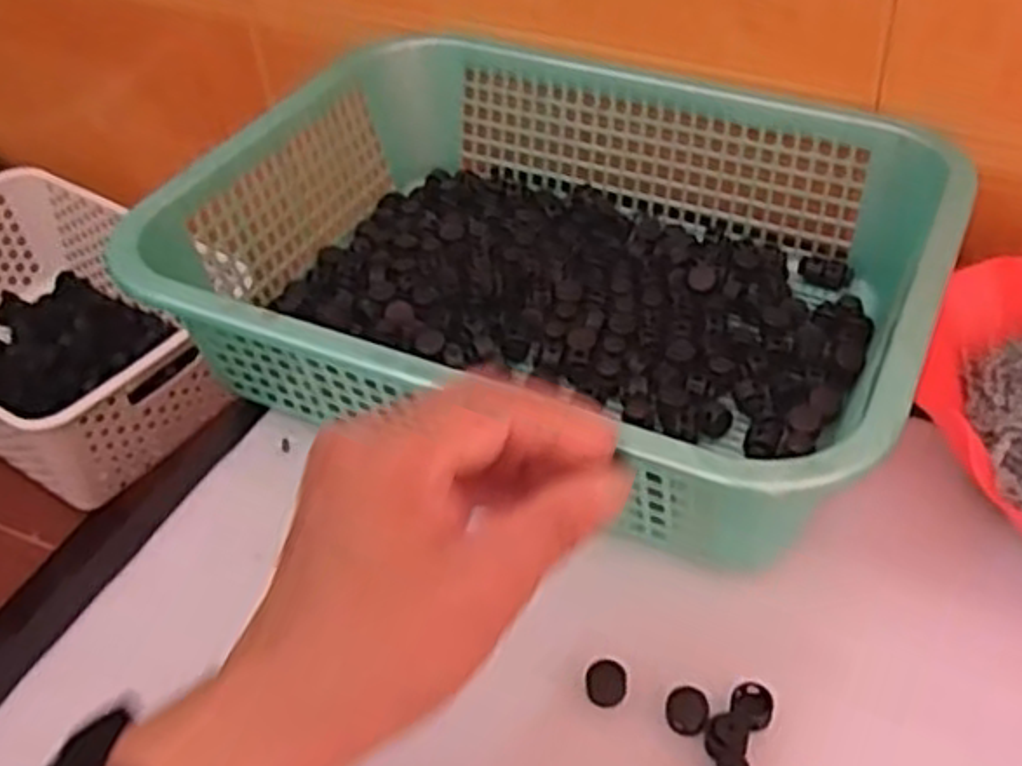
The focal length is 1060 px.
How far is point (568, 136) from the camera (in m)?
0.523
